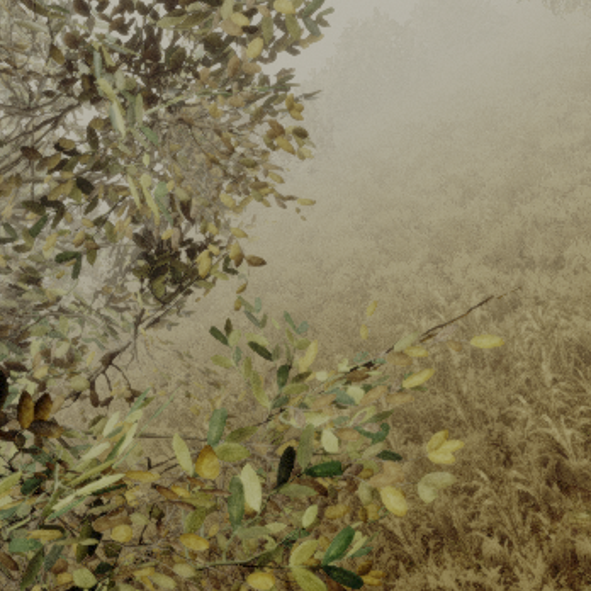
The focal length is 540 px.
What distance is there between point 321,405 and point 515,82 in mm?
15673

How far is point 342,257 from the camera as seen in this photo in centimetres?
947

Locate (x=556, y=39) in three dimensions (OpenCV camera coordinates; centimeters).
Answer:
(711, -712, 1765)

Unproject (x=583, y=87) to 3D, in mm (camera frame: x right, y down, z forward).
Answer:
(5287, -3870, 11859)

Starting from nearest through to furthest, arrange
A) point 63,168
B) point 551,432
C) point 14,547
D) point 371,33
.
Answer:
point 14,547 < point 63,168 < point 551,432 < point 371,33

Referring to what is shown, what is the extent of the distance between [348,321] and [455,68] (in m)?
18.4

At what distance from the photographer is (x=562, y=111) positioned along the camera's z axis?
1097 cm

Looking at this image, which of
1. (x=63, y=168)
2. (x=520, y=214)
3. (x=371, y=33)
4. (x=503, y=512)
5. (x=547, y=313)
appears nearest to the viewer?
(x=63, y=168)

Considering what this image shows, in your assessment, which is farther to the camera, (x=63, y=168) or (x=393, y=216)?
(x=393, y=216)

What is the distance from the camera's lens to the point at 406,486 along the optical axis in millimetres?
4779

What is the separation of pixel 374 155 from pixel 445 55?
1445 cm

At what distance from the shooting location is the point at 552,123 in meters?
11.1

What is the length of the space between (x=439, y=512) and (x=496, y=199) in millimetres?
6207

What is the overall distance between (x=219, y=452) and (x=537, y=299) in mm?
5289

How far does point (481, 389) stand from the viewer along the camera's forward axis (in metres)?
4.74

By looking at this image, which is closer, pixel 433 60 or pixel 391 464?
pixel 391 464

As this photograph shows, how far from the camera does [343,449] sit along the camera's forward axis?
5090mm

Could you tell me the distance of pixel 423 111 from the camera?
17902 millimetres

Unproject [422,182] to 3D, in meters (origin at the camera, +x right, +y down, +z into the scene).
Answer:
(2.45, -2.25, 12.03)

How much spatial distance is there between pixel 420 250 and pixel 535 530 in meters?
4.89

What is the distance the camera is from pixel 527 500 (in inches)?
170

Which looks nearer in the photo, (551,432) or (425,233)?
(551,432)

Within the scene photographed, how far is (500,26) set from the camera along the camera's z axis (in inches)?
996
